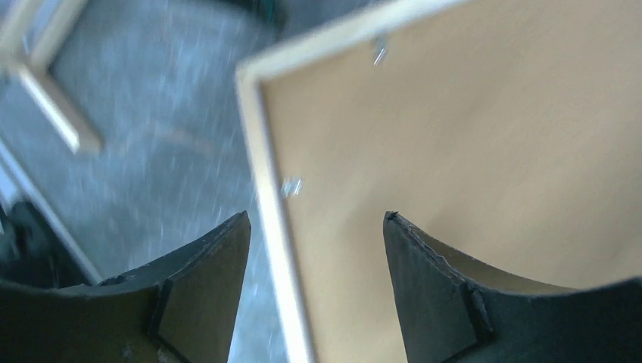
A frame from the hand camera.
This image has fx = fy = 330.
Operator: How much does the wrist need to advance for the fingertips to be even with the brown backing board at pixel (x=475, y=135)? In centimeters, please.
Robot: 7.3
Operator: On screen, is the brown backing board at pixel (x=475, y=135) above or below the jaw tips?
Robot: above
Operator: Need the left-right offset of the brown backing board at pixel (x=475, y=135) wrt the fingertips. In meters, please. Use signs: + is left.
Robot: -0.101
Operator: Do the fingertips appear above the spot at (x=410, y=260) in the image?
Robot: yes
